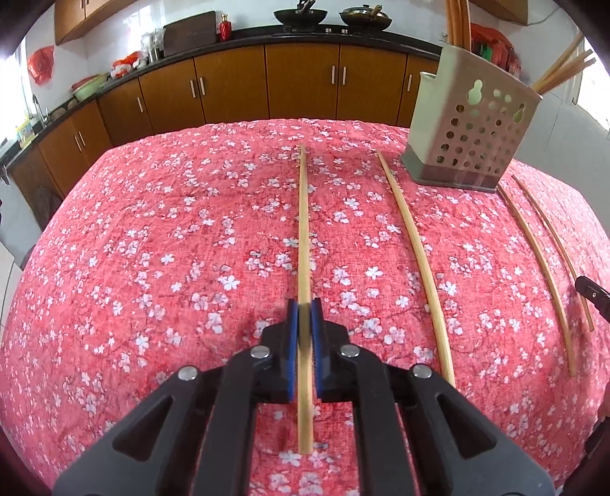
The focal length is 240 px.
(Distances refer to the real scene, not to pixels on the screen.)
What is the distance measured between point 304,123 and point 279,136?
51 mm

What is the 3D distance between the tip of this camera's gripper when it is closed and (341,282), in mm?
28

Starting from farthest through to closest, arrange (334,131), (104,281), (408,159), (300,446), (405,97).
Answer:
1. (405,97)
2. (334,131)
3. (408,159)
4. (104,281)
5. (300,446)

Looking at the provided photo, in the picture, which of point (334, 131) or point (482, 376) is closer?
point (482, 376)

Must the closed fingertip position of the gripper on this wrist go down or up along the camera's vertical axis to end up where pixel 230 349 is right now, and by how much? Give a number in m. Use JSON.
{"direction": "down", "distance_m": 0.018}

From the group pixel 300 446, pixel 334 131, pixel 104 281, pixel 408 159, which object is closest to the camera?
pixel 300 446

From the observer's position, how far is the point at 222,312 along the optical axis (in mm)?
124

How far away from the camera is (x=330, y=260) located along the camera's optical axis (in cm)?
14.7

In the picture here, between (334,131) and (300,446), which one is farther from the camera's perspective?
(334,131)

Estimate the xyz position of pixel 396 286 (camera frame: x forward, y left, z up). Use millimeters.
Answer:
(135, -57, -23)

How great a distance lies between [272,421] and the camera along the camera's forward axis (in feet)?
0.292

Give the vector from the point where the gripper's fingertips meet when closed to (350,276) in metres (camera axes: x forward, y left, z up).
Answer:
(0.010, -0.029, 0.018)

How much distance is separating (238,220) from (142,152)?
23.5 centimetres

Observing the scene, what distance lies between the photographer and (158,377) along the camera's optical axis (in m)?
0.097

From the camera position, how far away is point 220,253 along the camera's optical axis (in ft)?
0.491

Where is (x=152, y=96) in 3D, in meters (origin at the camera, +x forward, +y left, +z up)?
(0.899, 0.850, 0.854)

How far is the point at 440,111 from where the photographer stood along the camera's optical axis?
0.467 ft

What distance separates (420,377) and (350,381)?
0.024m

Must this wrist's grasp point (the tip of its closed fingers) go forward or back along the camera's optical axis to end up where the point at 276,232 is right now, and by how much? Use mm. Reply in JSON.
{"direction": "forward", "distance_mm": 31}

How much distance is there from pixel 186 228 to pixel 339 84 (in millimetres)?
1206

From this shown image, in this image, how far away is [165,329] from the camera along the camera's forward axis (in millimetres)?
115

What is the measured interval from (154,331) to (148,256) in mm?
60

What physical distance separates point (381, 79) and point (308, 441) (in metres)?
1.375

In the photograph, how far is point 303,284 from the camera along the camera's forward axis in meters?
0.131

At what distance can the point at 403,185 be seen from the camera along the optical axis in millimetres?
199

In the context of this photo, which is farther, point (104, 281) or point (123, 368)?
point (104, 281)

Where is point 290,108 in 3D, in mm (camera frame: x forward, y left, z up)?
(1095, 72, 751)
